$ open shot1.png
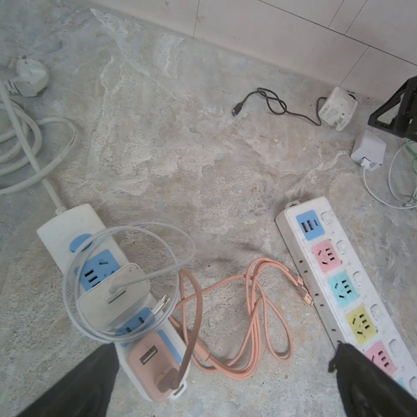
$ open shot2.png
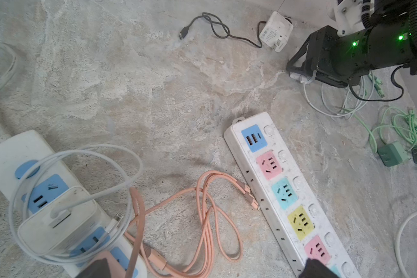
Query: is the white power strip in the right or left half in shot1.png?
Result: right
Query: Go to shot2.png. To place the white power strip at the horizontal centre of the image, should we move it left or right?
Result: left
